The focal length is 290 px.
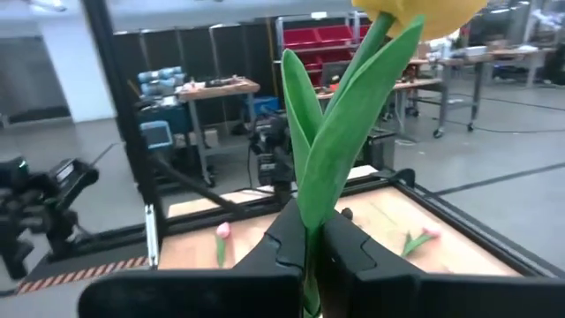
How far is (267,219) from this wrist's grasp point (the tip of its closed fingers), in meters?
0.73

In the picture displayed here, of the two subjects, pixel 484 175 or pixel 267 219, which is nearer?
pixel 267 219

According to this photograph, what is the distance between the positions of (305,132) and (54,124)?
6.60 meters

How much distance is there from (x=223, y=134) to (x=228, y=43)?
1.70 m

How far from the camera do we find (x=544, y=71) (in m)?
5.18

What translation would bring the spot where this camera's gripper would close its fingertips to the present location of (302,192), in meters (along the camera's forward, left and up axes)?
(-0.021, 0.005, 0.009)

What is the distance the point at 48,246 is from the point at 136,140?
42.3 centimetres

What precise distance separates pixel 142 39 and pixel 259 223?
14.537 ft

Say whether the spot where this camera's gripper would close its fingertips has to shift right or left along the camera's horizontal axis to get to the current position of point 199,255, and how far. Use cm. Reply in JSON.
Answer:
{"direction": "left", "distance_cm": 21.8}

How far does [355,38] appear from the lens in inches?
170.11

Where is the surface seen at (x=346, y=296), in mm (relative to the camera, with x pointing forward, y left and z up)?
(64, -14, -31)

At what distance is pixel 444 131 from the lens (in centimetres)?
389.1

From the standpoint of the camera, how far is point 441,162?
300.6 cm

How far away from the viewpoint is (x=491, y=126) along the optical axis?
12.682ft

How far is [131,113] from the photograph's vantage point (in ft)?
2.16

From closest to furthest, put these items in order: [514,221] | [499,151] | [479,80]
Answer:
1. [514,221]
2. [499,151]
3. [479,80]

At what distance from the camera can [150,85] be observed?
255.9 centimetres

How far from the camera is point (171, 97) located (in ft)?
8.65

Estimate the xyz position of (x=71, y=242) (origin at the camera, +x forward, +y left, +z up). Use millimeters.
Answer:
(743, 556, -214)

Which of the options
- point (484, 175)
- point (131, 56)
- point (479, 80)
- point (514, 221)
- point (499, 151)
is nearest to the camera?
point (514, 221)

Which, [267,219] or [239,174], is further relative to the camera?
[239,174]

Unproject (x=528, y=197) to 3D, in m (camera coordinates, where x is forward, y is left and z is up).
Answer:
(2.287, -1.973, -0.295)

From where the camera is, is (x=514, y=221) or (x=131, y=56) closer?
(x=514, y=221)

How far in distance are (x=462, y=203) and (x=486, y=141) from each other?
1.61 m

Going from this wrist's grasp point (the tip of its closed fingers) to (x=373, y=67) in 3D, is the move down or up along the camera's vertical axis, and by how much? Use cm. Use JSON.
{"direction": "up", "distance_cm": 4.3}

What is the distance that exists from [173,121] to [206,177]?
664mm

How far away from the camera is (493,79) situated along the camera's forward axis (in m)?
5.87
